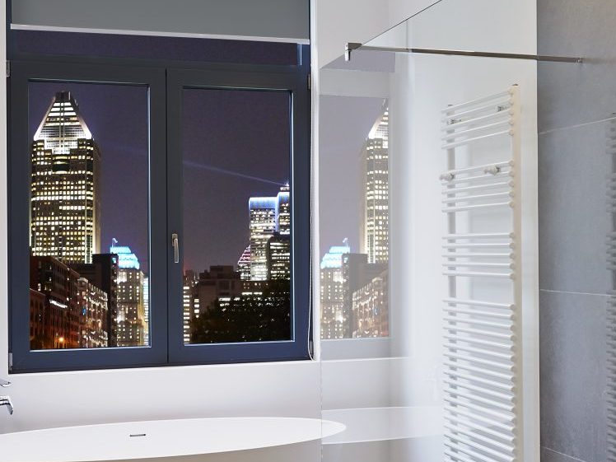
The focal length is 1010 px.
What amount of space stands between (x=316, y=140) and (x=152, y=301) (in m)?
2.06

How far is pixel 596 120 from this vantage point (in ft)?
6.84

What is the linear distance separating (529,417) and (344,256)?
0.94 metres

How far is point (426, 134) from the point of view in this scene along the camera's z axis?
9.01 ft

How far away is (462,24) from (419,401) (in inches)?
39.7

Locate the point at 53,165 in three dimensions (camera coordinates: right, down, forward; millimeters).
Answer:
(-1303, -334, 5173)

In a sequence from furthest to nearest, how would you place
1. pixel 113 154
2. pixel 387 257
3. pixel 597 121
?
1. pixel 113 154
2. pixel 387 257
3. pixel 597 121

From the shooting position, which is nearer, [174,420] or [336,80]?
[336,80]

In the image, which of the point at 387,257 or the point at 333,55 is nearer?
the point at 387,257

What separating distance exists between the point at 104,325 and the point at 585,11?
3.61 metres

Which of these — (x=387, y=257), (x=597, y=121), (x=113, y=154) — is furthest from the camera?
(x=113, y=154)

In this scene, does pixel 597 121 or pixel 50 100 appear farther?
pixel 50 100

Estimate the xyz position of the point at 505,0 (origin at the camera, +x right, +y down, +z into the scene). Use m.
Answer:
(0.46, -0.53, 2.35)

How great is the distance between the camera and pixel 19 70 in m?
5.00

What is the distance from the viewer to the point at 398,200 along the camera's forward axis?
9.44 feet

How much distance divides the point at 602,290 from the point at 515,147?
0.43 m

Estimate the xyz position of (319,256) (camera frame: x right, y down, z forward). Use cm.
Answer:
(4, 9, 333)

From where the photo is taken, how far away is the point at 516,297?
2.36 m

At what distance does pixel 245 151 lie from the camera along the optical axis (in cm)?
582

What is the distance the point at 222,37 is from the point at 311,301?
1.45 metres

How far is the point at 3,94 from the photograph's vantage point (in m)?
4.85

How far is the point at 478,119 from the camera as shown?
253cm

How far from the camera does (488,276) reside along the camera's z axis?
248cm
